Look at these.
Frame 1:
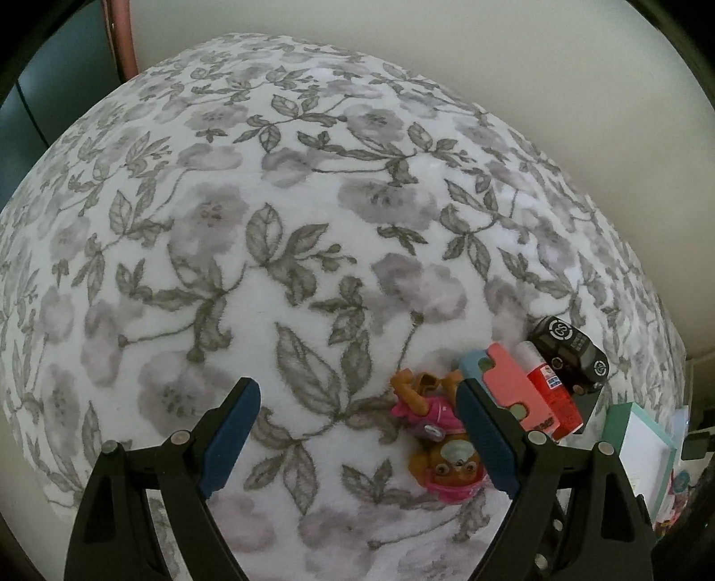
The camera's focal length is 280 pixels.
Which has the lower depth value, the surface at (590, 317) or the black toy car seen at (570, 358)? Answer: the black toy car seen at (570, 358)
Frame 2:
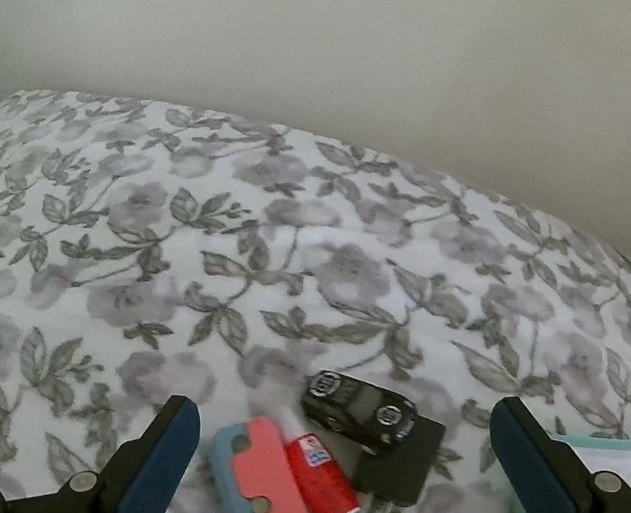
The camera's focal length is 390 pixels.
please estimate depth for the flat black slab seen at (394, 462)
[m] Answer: 0.193m
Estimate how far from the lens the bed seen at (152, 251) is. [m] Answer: 0.312m
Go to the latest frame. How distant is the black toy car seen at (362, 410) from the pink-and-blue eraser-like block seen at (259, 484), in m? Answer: 0.069m
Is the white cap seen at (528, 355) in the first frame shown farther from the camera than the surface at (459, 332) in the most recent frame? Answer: no
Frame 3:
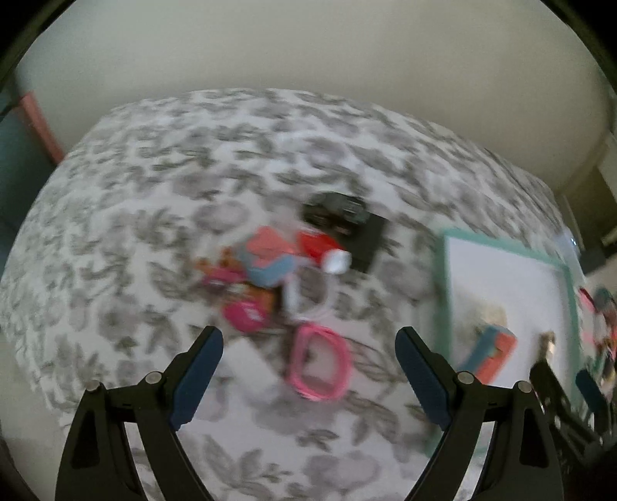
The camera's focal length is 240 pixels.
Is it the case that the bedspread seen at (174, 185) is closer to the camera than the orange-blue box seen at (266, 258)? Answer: no
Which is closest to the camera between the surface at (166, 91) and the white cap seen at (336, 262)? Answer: the white cap seen at (336, 262)
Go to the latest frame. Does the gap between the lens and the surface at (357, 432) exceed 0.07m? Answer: yes
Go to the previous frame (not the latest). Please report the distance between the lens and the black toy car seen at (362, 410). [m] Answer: 0.196m
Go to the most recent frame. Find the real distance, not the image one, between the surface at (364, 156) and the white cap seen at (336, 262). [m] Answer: 0.179m
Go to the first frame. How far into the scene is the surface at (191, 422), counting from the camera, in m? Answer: 0.129m
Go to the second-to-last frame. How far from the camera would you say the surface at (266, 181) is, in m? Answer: 0.387m
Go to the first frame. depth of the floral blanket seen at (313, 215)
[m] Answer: 0.180m
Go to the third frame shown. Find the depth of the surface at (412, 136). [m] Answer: 0.326m
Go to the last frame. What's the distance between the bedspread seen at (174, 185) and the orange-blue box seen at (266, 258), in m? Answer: 0.198m
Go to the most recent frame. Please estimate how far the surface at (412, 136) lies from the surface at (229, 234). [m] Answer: 0.327m
